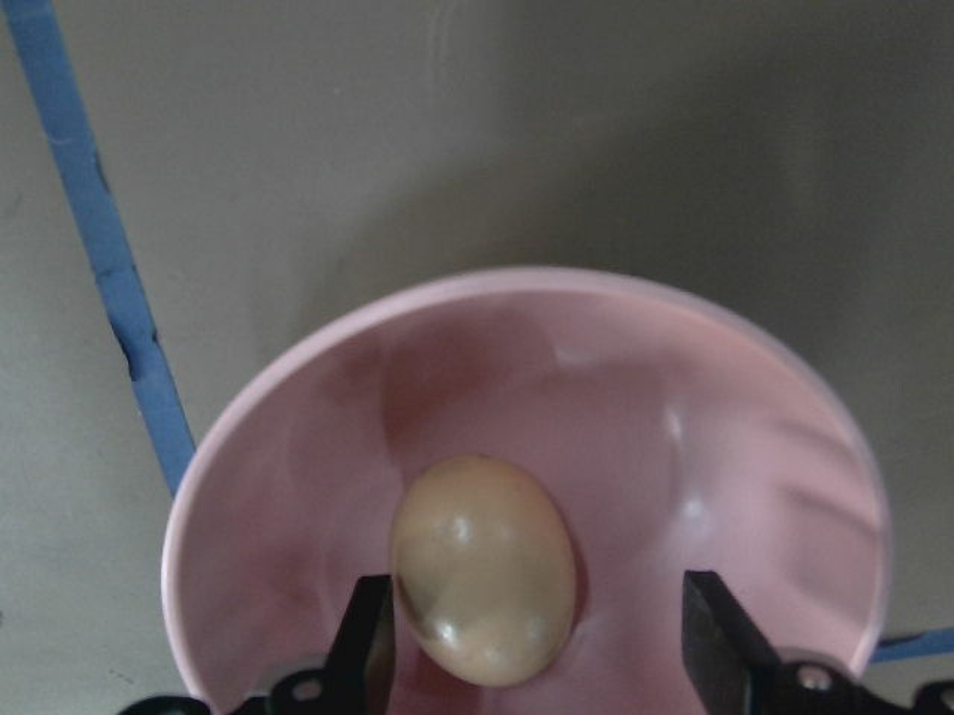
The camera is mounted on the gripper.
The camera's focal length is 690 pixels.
**Question:** For pointing straight at the egg at <483, 568>, is the needed shift up or down in the camera frame?
**Answer:** up

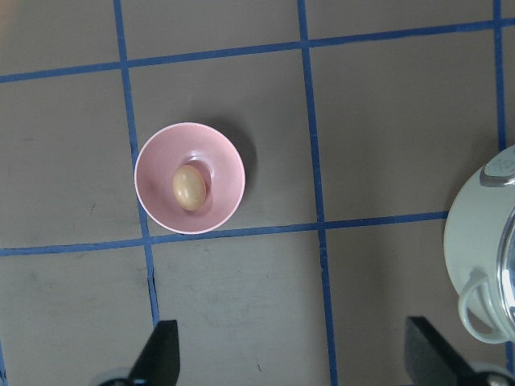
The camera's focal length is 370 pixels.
**Question:** For pointing straight at the pink bowl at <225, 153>, is the needed shift up or down in the camera frame?
**Answer:** up

